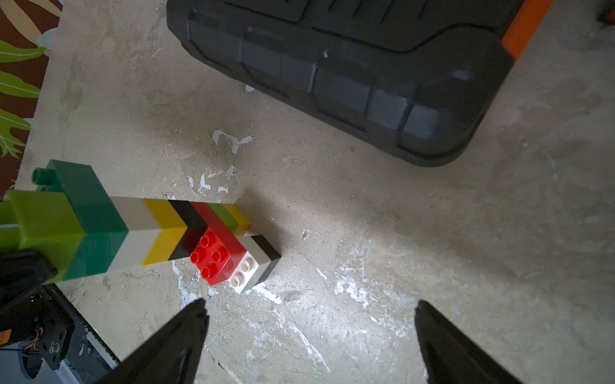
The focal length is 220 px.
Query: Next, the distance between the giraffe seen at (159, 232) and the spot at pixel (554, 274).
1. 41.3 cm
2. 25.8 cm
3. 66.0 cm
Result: 2
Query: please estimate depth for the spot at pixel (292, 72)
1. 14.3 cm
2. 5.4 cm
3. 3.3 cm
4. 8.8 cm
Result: 1
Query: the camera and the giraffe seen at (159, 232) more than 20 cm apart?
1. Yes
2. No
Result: 2
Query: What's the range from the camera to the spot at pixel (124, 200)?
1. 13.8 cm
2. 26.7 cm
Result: 1
